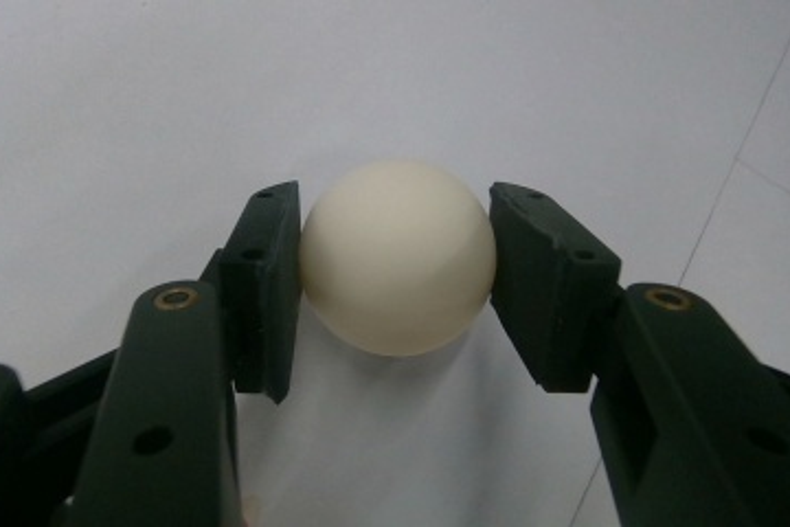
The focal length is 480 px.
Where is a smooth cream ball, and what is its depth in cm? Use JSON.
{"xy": [398, 249], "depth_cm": 7.7}
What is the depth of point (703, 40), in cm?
16.2
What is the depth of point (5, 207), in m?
0.110
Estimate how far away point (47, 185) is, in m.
0.113
